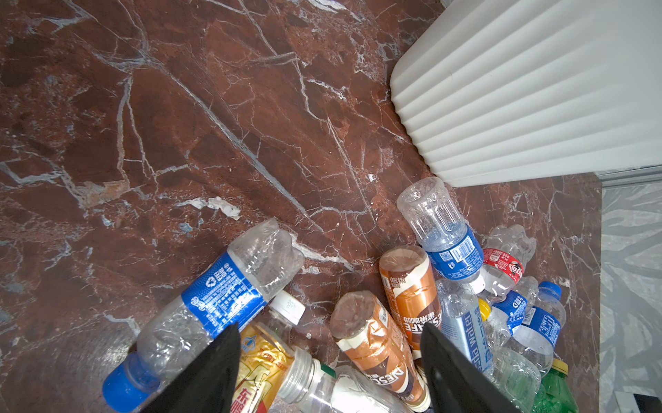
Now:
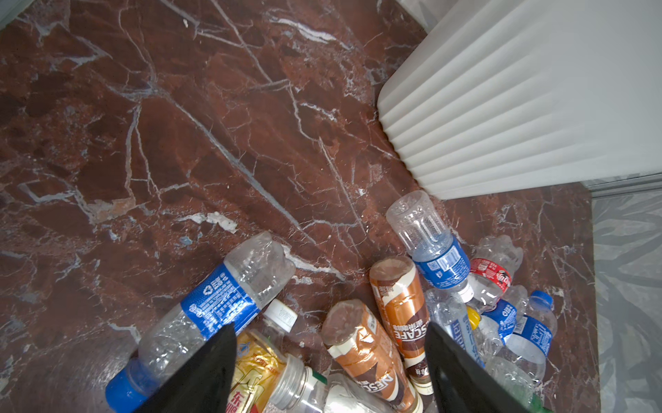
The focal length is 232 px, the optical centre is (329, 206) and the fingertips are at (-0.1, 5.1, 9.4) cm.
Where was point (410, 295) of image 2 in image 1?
[423, 287]
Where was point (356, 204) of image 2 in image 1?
[366, 191]
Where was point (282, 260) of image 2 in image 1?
[290, 250]
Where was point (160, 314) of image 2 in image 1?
[160, 305]
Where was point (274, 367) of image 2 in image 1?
[282, 362]
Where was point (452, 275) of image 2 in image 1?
[465, 266]
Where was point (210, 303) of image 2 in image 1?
[214, 296]
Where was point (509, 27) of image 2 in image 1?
out of view
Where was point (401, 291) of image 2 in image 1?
[413, 283]
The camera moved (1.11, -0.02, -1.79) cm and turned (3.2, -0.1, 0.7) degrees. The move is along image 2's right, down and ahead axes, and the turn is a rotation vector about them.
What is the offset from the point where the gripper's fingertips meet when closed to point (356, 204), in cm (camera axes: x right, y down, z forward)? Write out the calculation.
In image 1: (366, 191)
Lens distortion: small
Corrected for the turn = (366, 191) rotated by (-3.2, 0.1, -0.7) degrees = (366, 204)
Shift in x = 366 − 356 = 10 px
Pixels from centre = 366 − 329 = 37 px
Depth = (focal length × move right − pixels from centre × move ahead) / shift = (232 × 1.11 − 37 × (-1.79)) / 10 = (257.52 − (-66.23)) / 10 = 323.75 / 10 = 32.4 cm
Right of the camera ≈ 3.7 cm
Down from the camera ≈ -0.1 cm
From the fingertips = (right, down, depth) − fingertips = (3.7, -0.1, 32.4) − (-0.1, 5.1, 9.4) = (3.8, -5.2, 23.0) cm
If I closed now, would that point be between the fingertips? no
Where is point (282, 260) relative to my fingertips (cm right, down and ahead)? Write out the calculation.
In image 1: (290, 250)
Lens distortion: small
Corrected for the turn = (290, 250) rotated by (-3.2, 0.1, -0.7) degrees = (291, 264)
Shift in x = 291 − 282 = 9 px, too small to triangulate
Depth ≈ 21.2 cm
Right of the camera ≈ -4.4 cm
Down from the camera ≈ 4.6 cm
From the fingertips = (right, down, depth) − fingertips = (-4.4, 4.6, 21.2) − (-0.1, 5.1, 9.4) = (-4.3, -0.5, 11.8) cm
If I closed now, would that point be between the fingertips? no
